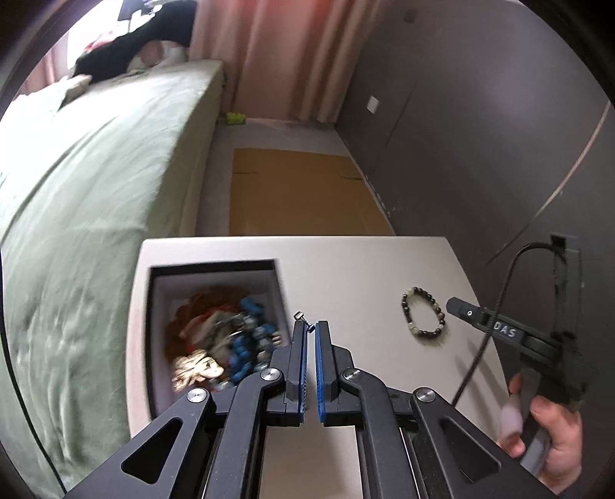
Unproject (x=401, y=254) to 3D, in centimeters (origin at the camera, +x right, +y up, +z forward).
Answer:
(12.2, 1.7, 29.7)

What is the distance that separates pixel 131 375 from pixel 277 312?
0.473 feet

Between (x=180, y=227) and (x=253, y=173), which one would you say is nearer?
(x=180, y=227)

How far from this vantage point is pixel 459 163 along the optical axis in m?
0.603

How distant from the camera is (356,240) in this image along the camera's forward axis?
292mm

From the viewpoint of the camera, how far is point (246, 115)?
4.138 ft

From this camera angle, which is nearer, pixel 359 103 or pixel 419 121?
pixel 419 121

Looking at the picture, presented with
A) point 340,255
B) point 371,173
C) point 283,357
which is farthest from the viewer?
point 371,173

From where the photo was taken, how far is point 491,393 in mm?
206

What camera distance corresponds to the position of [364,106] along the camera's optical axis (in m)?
1.077

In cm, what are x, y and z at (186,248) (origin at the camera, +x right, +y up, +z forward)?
(-13.0, 1.9, 22.7)

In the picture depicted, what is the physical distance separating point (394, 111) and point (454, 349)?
1.045 m

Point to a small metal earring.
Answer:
(301, 317)

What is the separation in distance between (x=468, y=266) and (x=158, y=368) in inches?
30.78

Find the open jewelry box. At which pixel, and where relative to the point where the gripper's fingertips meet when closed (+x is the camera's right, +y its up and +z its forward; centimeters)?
(215, 269), offset (-7.1, 3.3, 4.1)

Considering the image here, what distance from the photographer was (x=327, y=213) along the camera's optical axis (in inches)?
37.18

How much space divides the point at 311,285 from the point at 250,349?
0.101 metres

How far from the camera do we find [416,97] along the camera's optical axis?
711 mm

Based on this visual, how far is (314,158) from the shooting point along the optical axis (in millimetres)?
1170
